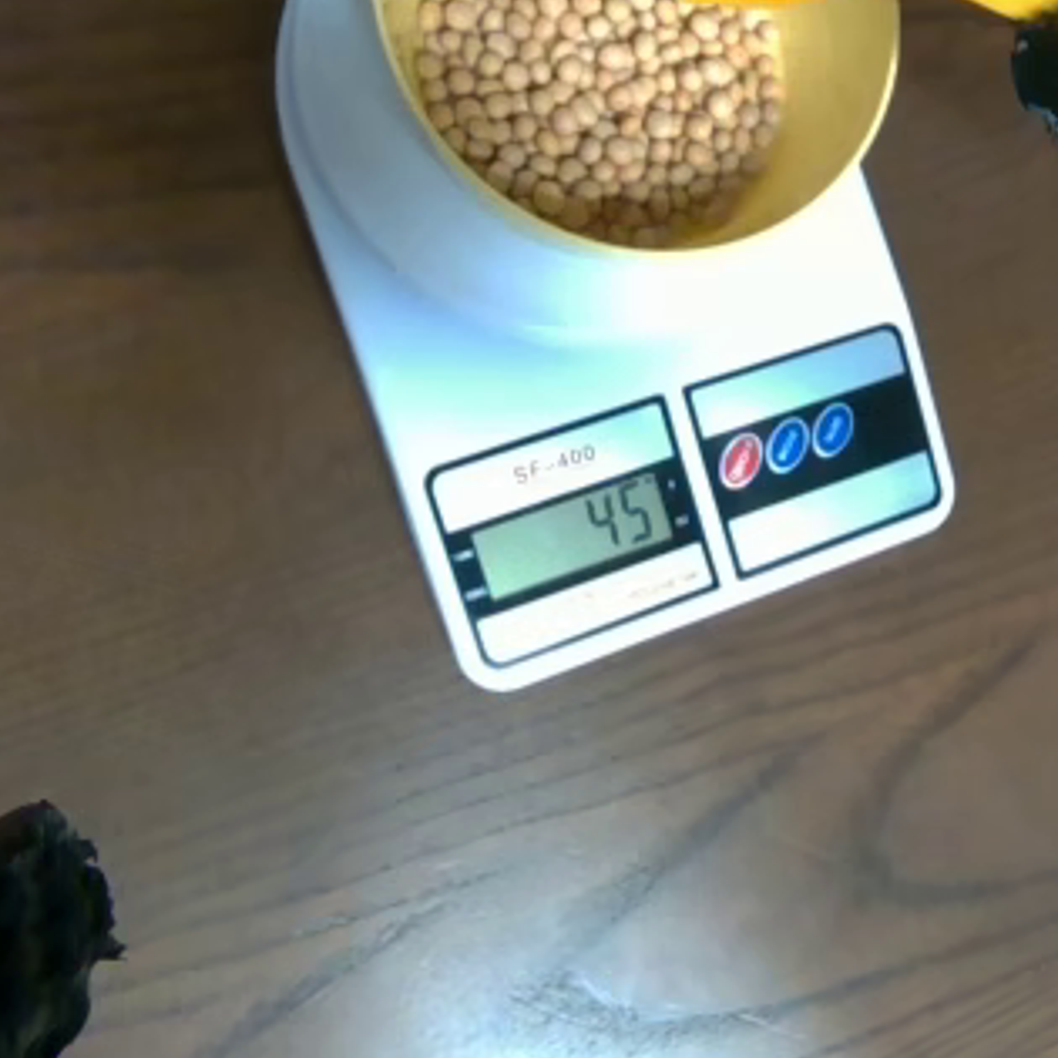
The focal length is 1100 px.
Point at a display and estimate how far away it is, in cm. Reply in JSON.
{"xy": [592, 529], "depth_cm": 29.1}
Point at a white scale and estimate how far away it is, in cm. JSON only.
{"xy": [659, 455], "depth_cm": 29.4}
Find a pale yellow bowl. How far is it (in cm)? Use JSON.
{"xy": [838, 28], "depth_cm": 26.5}
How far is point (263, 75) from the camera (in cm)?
29.7
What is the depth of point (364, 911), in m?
0.288
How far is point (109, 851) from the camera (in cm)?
27.5
